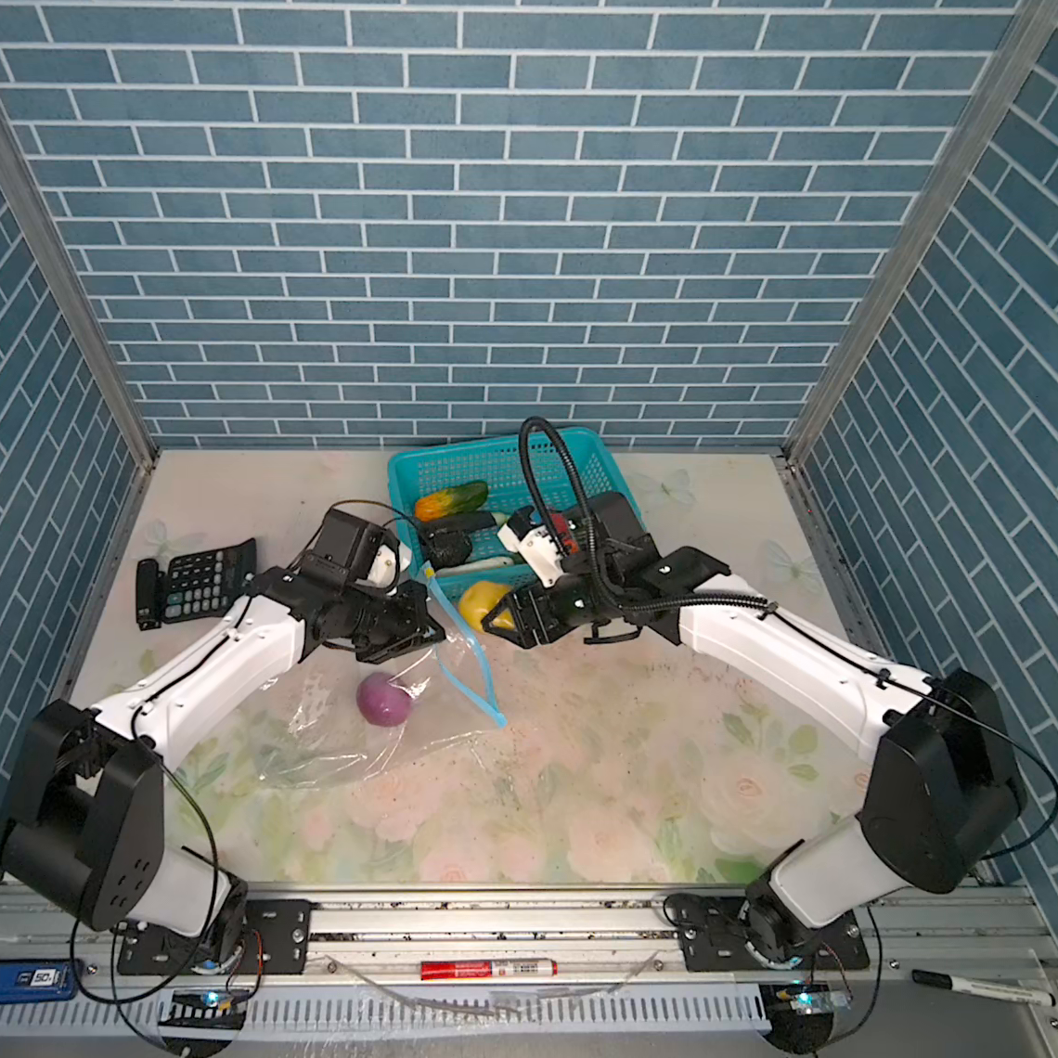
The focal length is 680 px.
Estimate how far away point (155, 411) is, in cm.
120.2
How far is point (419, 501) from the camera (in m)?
1.112
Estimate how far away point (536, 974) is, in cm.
72.1
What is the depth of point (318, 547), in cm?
68.2
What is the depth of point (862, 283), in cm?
101.8
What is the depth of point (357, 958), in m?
0.743
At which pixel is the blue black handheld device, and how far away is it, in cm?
(58, 981), 70.3 cm
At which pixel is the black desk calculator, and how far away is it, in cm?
(186, 573), 104.8 cm
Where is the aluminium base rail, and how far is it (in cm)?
(953, 974), 72.2 cm
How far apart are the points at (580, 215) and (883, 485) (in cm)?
61.1
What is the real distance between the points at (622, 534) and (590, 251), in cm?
50.1
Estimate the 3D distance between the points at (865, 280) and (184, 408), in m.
1.112
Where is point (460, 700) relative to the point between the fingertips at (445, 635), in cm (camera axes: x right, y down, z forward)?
1.9, 7.5, -1.8
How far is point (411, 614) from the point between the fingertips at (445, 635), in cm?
10.6
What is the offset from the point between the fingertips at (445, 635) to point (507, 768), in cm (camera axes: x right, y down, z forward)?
8.0, 17.8, 3.9
